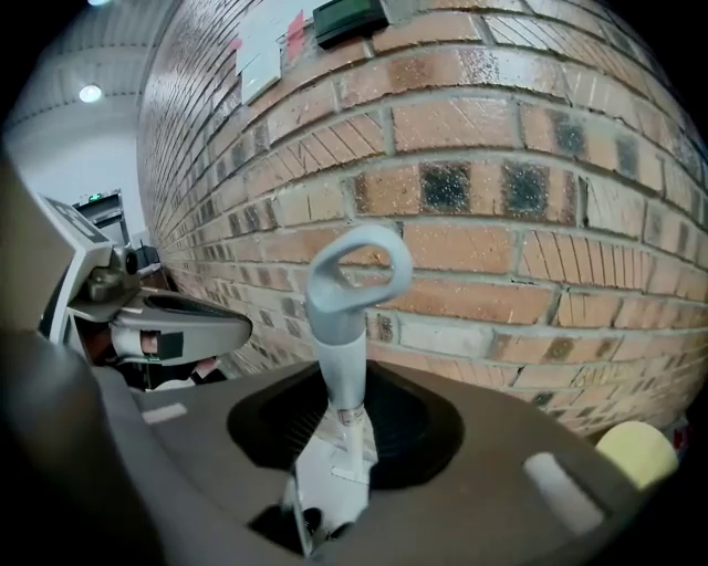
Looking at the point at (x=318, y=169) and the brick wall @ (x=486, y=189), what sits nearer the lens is the brick wall @ (x=486, y=189).
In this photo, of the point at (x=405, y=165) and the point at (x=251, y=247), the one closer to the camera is the point at (x=405, y=165).
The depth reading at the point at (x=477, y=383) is 19.9 centimetres.
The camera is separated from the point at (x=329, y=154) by 16.5 centimetres.
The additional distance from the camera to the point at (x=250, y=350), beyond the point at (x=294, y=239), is 35.0 centimetres.
